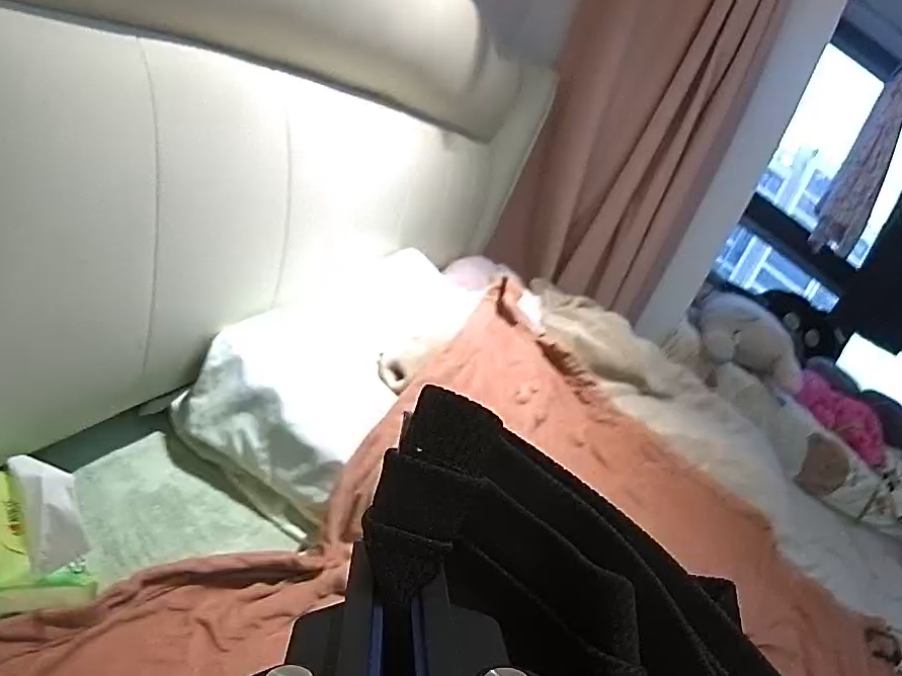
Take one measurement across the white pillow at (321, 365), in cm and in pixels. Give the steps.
Actual span ≈ 18.0 cm
Opposite edges: (255, 317), (386, 412)
Span in pixels = √((386 − 255)² + (412 − 317)²) = 162 px
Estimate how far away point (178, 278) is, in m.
0.534
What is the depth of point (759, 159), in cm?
144.4
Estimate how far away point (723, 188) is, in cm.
150.4
